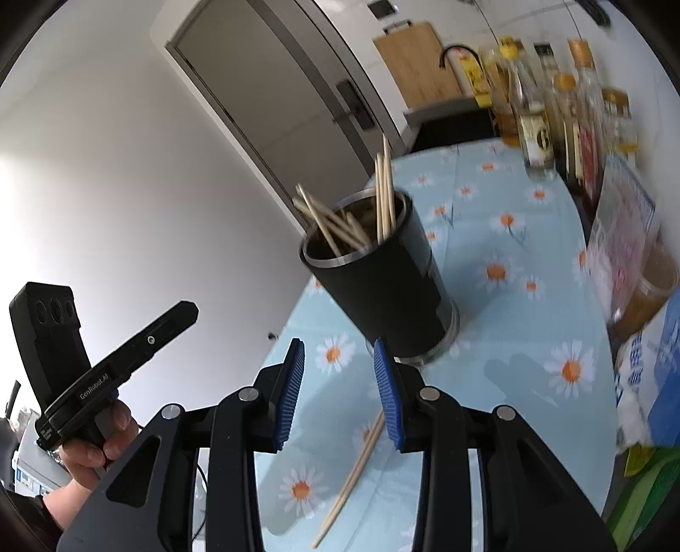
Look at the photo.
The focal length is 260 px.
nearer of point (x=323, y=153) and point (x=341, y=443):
Point (x=341, y=443).
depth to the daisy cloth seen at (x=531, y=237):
286 mm.
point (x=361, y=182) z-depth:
1394 mm.
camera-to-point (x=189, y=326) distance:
160 mm.
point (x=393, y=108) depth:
970 mm.
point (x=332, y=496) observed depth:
202 mm.
